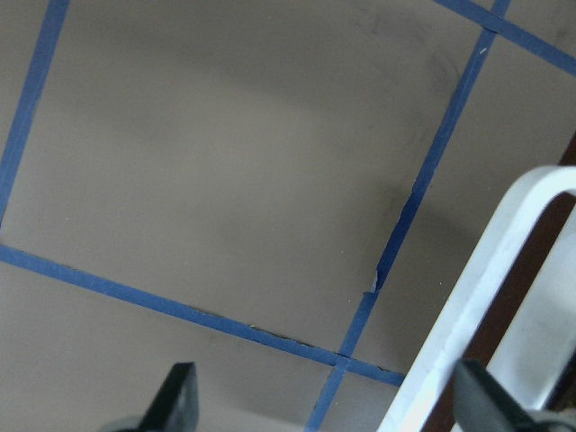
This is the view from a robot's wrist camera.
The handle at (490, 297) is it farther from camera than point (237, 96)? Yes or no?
No
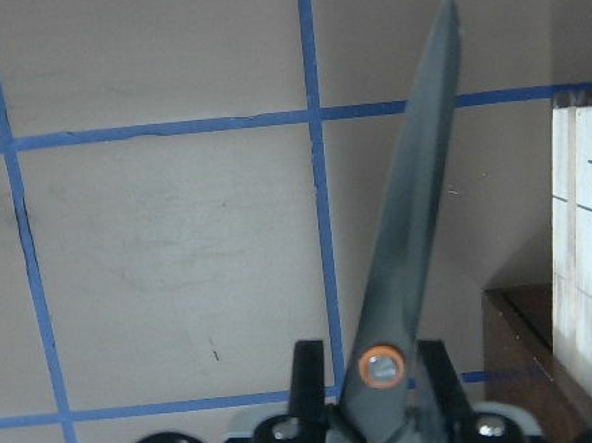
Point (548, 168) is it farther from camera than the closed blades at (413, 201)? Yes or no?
Yes
